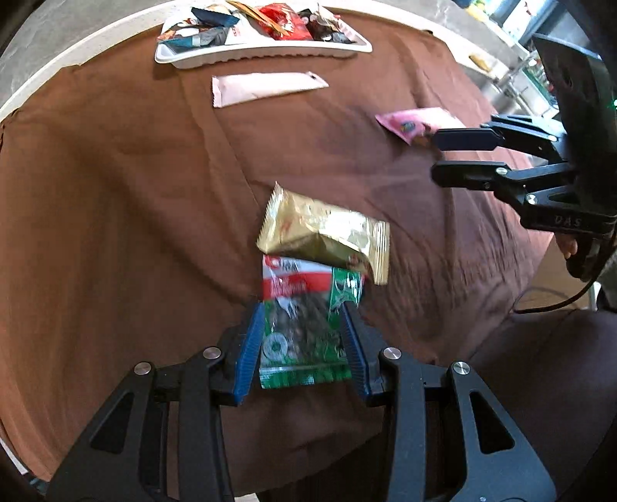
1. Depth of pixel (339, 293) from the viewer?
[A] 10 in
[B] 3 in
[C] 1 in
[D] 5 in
D
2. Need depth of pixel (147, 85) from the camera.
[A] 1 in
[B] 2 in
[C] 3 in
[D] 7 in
D
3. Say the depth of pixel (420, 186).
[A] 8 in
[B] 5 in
A
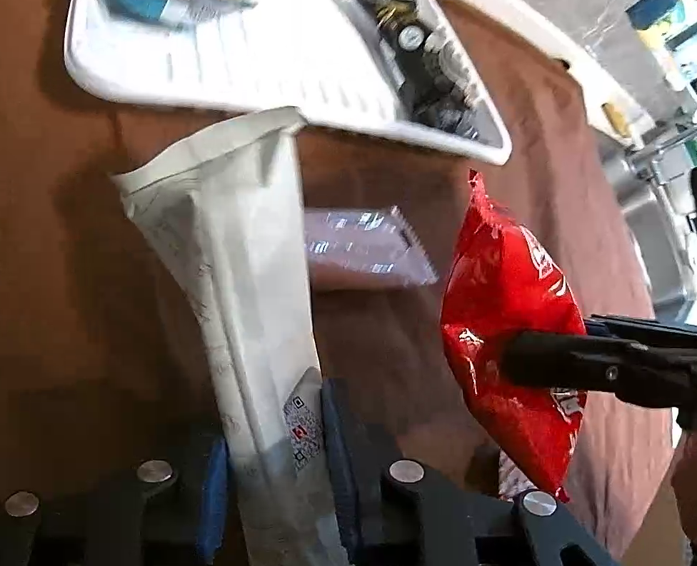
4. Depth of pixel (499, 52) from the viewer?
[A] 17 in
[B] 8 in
A
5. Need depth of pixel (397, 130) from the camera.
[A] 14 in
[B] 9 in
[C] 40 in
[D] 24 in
B
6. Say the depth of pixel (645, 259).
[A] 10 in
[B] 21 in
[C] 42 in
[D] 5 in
C
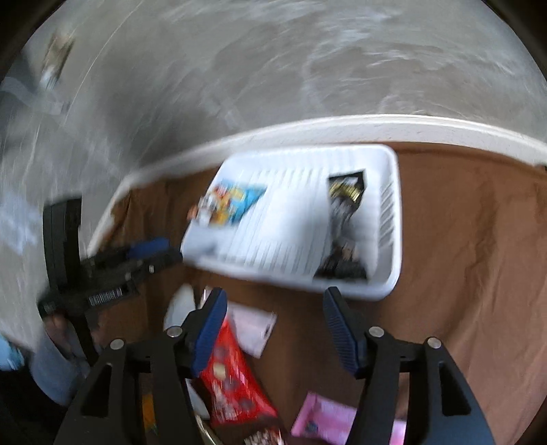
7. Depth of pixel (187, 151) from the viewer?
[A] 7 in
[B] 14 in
B
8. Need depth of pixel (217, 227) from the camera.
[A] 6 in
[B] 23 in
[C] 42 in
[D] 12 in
D
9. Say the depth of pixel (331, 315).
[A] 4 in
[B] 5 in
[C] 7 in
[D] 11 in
A
